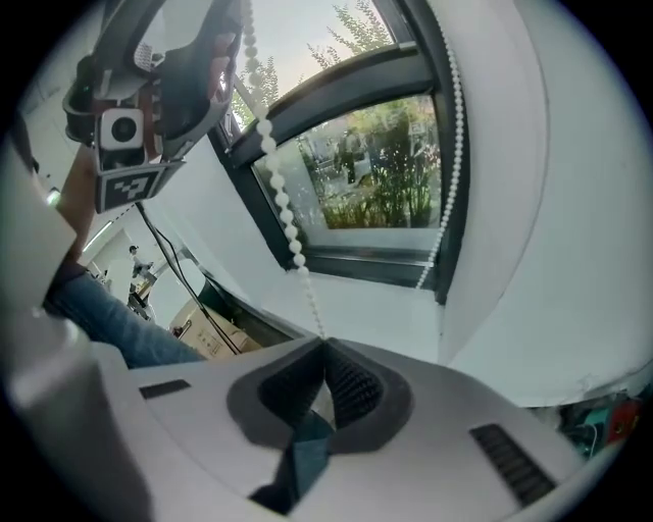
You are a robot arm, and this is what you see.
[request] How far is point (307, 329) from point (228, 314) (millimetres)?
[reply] 1077
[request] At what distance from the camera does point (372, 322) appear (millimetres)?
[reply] 494
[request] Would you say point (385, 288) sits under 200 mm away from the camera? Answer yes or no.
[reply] no
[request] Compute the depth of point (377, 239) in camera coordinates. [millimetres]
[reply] 694
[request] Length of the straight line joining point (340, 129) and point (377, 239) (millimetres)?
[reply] 474
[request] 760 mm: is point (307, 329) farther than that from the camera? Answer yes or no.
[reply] no
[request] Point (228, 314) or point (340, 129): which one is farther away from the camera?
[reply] point (228, 314)
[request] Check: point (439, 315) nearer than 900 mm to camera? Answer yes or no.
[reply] yes
